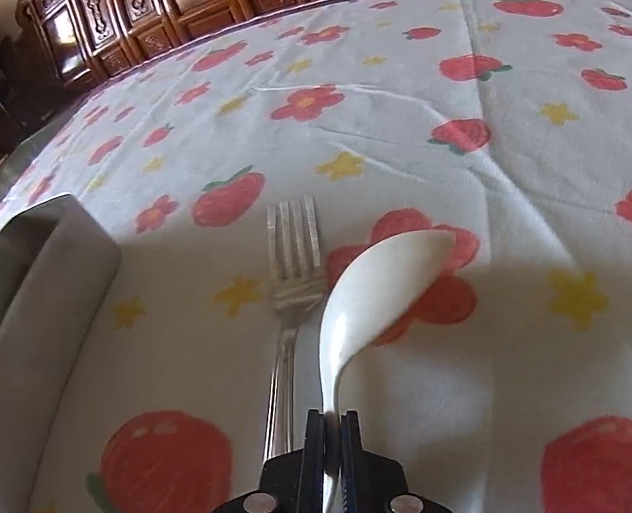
In terms of distance to the camera, between point (436, 104) and point (618, 233) the larger belongs to point (436, 104).
distance from point (459, 139) to point (436, 104) is roughly 0.046 meters
The camera is separated from point (425, 240) by 0.133 meters.
In the depth comparison of point (490, 218) and point (459, 139), the closer one is point (490, 218).
A string stretched from point (490, 218) to point (618, 233) would measure 0.060 meters.
Of point (146, 216) and point (312, 296), the shallower in depth is point (312, 296).
In the real scene, point (425, 240) and point (312, 296) are separated by 0.060 meters, point to point.
